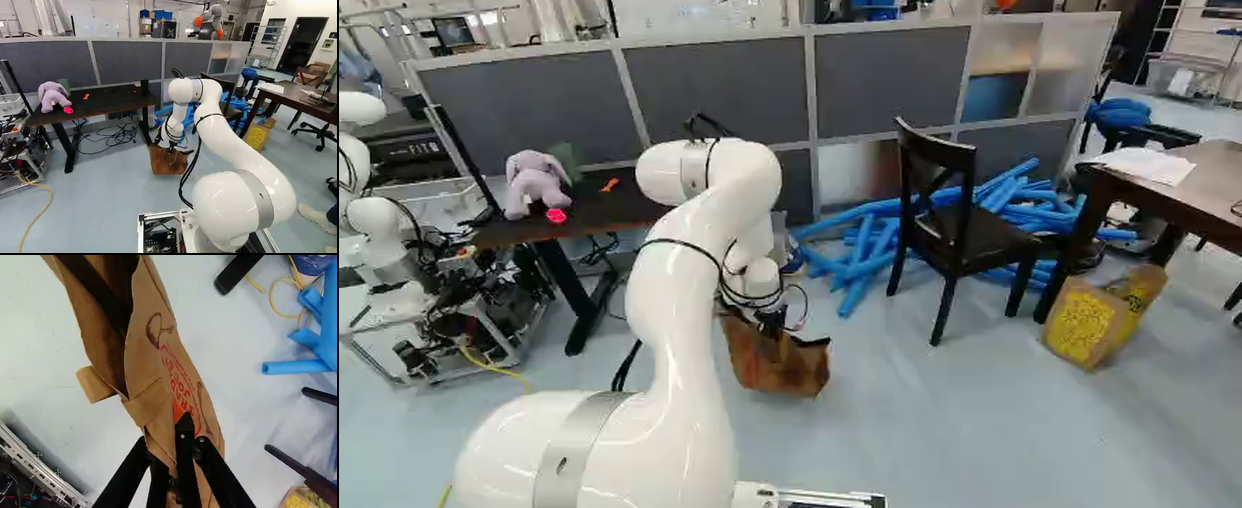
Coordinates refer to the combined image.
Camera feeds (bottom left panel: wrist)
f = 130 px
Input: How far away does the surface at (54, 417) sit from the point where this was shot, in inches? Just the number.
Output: 18.5
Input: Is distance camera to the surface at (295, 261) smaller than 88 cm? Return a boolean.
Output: True
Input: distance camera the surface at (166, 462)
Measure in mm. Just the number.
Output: 103
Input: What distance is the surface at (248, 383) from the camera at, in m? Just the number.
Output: 0.570
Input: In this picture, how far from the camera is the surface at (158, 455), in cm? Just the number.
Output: 10.6
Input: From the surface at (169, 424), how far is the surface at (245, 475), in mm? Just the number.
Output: 842
